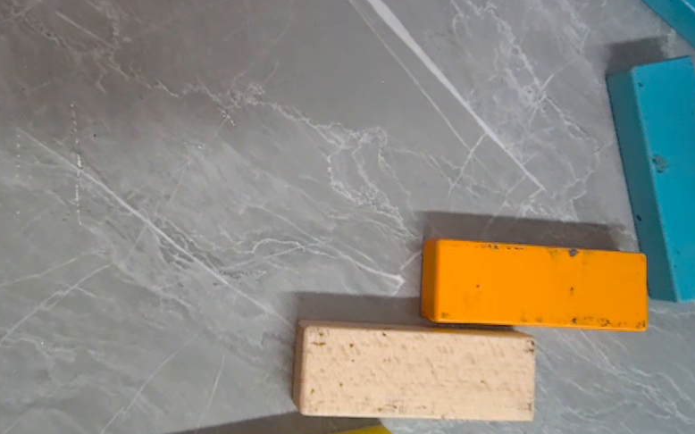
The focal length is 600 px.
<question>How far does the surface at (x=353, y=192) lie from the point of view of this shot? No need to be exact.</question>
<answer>0.23 m</answer>
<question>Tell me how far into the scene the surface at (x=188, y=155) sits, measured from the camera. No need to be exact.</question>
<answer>0.21 m</answer>
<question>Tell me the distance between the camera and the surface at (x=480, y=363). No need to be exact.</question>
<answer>0.23 m</answer>
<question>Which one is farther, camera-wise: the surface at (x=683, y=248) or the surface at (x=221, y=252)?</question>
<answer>The surface at (x=683, y=248)</answer>
